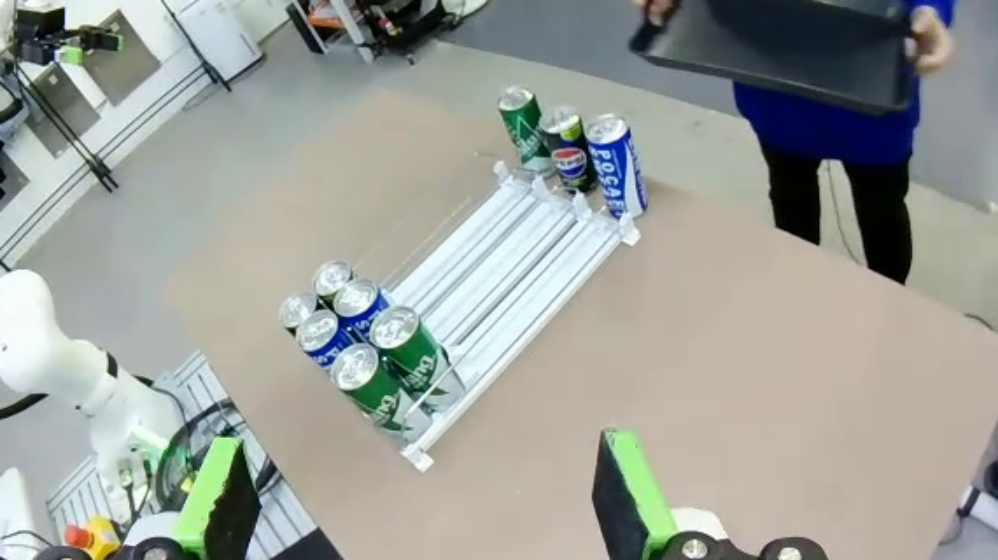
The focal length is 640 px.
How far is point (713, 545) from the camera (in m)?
0.094
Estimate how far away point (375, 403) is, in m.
0.612
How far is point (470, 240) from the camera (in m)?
0.856
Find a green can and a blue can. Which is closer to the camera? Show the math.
Green can: pixel (520, 112), depth ≈ 80.8 cm
Blue can: pixel (323, 336), depth ≈ 65.0 cm
Comparison: 65.0 < 80.8
Closer to the camera: blue can
